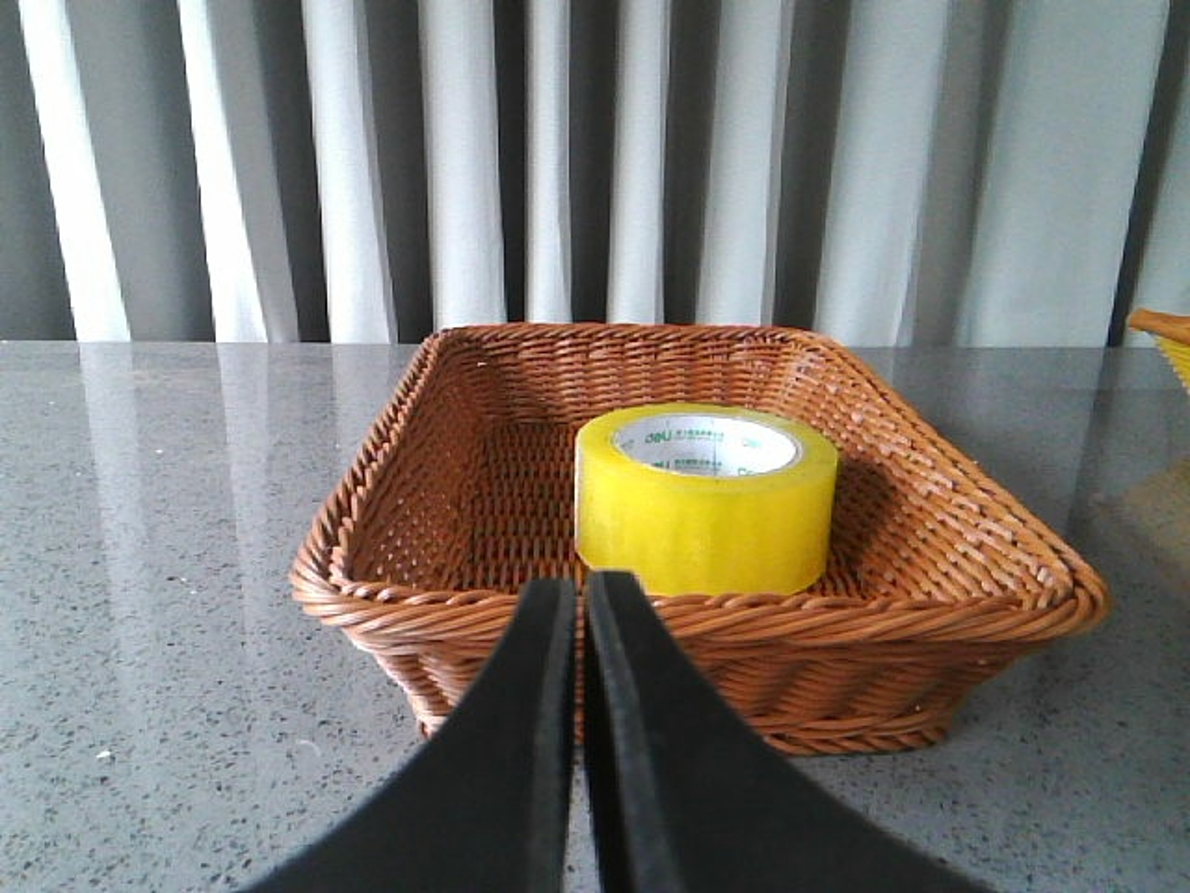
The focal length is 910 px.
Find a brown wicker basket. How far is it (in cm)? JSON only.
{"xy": [943, 585], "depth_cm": 33.1}
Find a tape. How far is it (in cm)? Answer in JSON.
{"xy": [700, 497], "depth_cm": 33.9}
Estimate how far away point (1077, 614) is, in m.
0.253
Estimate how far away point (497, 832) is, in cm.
6.3
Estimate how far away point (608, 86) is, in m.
0.750
